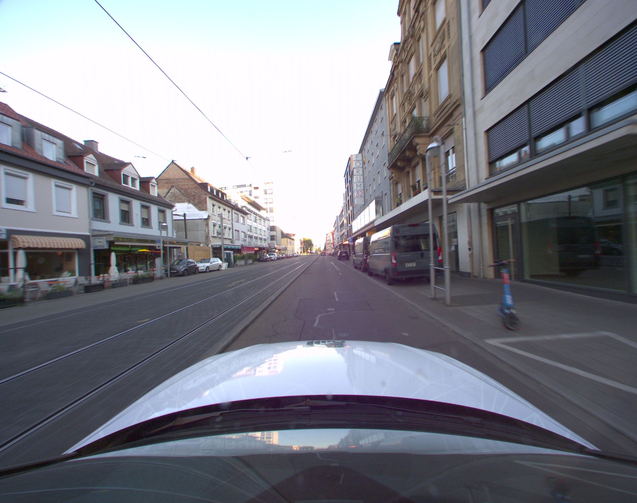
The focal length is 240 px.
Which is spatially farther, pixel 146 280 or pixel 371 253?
pixel 146 280

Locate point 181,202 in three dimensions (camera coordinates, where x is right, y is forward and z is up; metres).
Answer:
(-20.51, 34.62, 6.84)

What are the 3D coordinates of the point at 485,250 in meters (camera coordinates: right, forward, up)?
(6.65, 9.75, -0.01)

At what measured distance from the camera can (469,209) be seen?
1053 cm

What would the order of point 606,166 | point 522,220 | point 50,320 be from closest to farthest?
point 606,166, point 50,320, point 522,220

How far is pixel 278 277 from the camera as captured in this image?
46.7ft

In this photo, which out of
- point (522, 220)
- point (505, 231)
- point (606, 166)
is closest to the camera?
point (606, 166)

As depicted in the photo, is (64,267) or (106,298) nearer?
(106,298)

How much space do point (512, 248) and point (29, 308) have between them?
17393 millimetres

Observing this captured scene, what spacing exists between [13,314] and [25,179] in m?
10.8

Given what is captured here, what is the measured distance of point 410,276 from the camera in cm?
934

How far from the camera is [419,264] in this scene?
9386 millimetres

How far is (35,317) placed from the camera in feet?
21.6

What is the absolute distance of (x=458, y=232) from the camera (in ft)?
37.1

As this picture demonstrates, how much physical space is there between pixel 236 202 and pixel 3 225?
122 feet

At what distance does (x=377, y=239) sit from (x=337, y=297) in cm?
504

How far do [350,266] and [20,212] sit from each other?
21919 millimetres

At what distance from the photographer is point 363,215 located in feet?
109

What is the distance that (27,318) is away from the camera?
6890mm

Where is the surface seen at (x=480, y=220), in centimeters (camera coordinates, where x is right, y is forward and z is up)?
(650, 986, 122)

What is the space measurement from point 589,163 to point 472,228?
5.30m

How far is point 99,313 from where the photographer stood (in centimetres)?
653

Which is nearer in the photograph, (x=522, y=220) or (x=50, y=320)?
(x=50, y=320)
